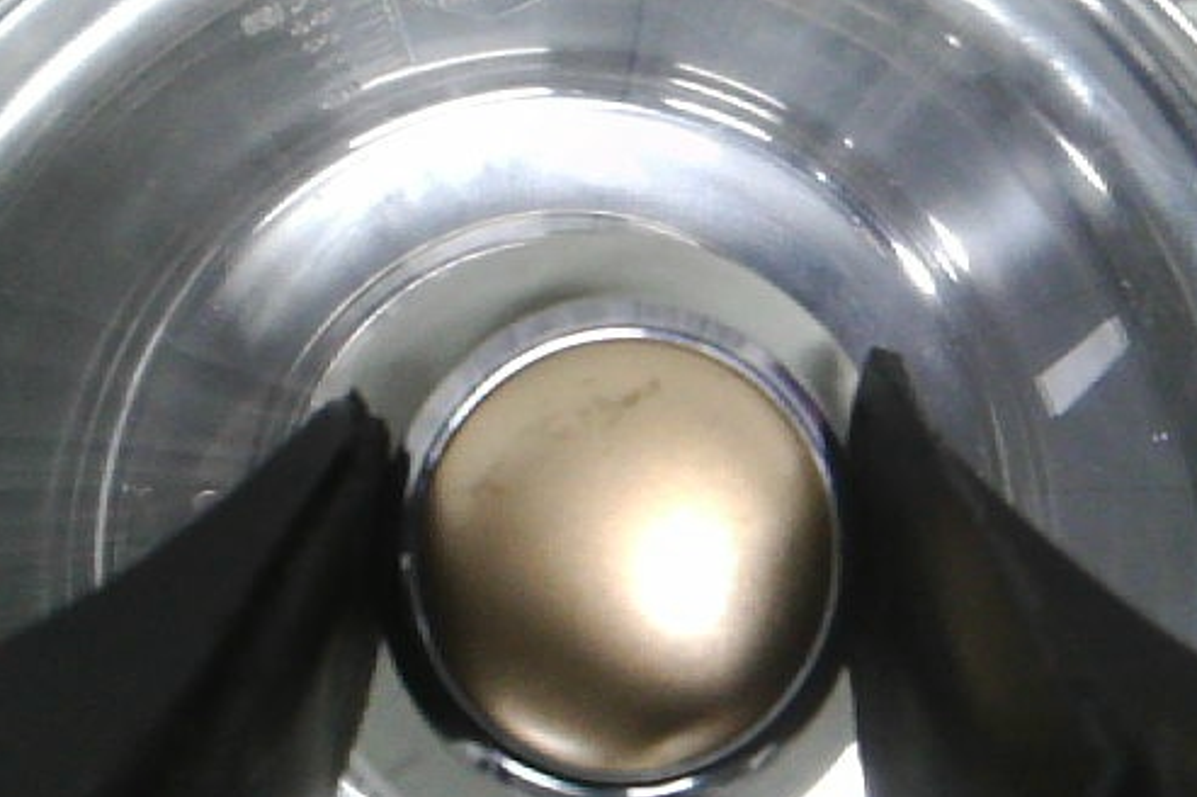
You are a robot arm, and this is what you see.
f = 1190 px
| the round metal knob camera depth | 4.1 inches |
| the round metal knob width | 1.6 inches |
